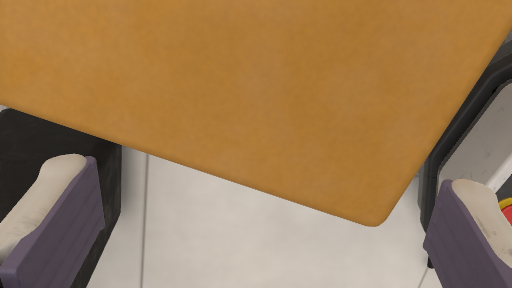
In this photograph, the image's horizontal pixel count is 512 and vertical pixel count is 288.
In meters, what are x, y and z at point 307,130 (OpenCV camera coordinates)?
(0.040, -0.011, 0.364)

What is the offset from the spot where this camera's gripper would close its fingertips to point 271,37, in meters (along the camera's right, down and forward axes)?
(0.008, -0.092, 0.194)

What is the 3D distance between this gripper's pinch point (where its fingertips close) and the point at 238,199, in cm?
78.4

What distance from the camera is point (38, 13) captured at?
12.84 inches

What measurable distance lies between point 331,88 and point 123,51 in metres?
0.15

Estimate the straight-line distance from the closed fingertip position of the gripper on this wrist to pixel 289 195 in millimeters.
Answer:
263

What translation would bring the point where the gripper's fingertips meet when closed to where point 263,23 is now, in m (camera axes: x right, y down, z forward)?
(0.002, -0.101, 0.189)

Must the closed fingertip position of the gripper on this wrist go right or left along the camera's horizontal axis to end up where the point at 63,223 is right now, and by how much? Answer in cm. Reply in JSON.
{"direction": "left", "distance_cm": 4.9}

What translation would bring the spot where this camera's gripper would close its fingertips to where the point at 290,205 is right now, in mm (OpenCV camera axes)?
(65, 104, 781)

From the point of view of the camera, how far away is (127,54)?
0.34m

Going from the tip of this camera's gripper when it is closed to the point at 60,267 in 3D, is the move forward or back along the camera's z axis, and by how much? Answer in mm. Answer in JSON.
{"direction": "back", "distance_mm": 25}

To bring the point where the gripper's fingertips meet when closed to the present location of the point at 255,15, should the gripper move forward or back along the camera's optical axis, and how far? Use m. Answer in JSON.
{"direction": "forward", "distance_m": 0.186}

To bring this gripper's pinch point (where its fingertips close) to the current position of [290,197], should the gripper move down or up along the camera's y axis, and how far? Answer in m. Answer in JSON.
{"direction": "down", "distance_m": 0.029}

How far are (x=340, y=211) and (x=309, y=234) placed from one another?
0.56 metres

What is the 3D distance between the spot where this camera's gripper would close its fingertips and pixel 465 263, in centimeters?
5.4

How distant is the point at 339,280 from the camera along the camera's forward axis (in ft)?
3.31

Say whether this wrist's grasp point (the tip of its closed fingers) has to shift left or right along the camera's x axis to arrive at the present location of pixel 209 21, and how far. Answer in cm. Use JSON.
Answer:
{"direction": "left", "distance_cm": 3.5}

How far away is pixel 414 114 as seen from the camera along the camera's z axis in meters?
0.35

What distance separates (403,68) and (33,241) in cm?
29.3

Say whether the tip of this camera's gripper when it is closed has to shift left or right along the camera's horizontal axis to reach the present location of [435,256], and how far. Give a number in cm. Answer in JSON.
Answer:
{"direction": "right", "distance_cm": 4.7}
